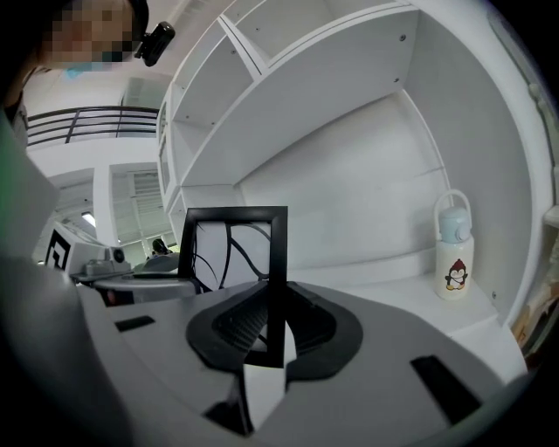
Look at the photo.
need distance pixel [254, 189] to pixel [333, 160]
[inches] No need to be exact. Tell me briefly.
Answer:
Pixel [254, 189] and pixel [333, 160] sit about 13 in from each other.
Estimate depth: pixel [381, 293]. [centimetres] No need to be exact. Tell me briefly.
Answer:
Measured from the camera, pixel [381, 293] is 28 cm away.
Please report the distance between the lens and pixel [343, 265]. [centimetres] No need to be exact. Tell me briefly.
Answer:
Relative to the camera, pixel [343, 265] sits at a depth of 39 cm.
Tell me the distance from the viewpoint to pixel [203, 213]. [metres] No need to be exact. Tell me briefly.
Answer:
The range from the camera to pixel [203, 213] is 0.13 m.
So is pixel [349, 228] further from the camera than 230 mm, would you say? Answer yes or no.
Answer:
yes
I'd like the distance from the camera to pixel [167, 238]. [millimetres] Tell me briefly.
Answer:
From the lens, pixel [167, 238] is about 4639 mm away.
